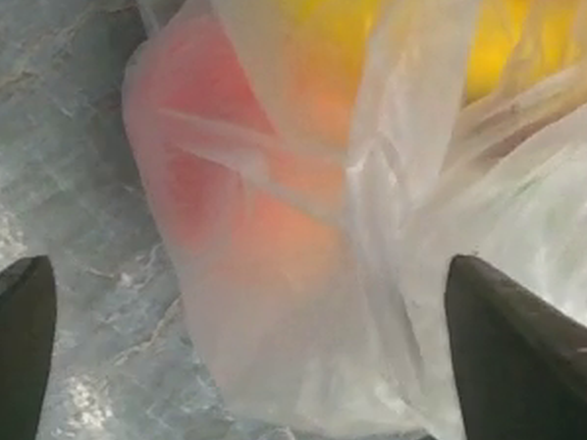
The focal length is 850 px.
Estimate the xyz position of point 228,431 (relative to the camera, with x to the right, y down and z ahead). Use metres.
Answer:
(-0.025, 0.081, 0.332)

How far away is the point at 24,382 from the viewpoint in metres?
0.13

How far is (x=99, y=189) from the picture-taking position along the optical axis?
0.30 m

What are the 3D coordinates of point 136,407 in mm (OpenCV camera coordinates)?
(-60, 70, 323)

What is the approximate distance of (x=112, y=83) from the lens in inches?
11.74

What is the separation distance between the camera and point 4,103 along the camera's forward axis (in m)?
0.29

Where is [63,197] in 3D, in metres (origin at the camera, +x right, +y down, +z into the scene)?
(-0.083, -0.008, 0.302)

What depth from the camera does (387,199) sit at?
169 mm

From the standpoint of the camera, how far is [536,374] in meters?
0.11

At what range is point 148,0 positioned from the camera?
295 millimetres

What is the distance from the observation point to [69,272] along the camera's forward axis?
1.009ft

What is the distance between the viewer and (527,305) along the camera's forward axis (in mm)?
121
